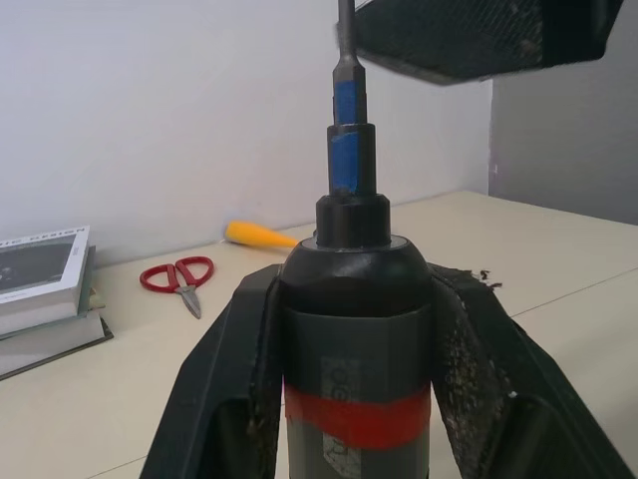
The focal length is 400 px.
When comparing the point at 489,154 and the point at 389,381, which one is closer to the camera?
the point at 389,381

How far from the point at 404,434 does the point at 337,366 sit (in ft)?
0.07

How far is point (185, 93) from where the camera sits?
54.4cm

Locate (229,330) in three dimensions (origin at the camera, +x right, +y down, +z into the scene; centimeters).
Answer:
(-1.6, 1.6, 6.9)

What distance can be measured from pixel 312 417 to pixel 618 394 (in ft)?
0.81

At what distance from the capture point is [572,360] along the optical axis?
27.2 cm

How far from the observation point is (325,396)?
81 millimetres

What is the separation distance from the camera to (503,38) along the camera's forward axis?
0.286 ft

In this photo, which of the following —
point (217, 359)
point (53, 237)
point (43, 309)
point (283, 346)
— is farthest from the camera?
point (53, 237)

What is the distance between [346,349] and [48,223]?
0.57 m

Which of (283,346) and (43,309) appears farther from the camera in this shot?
(43,309)

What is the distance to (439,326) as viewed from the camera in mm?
82

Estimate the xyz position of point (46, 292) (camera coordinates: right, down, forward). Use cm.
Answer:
(-22.2, 4.2, 31.7)

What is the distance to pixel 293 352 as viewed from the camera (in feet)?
0.28

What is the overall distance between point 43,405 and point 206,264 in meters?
0.27

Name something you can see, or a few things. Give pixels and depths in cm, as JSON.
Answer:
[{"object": "electric screwdriver", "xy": [355, 349], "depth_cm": 7.7}]

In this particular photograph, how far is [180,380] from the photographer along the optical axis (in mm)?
65

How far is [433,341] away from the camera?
0.275 feet
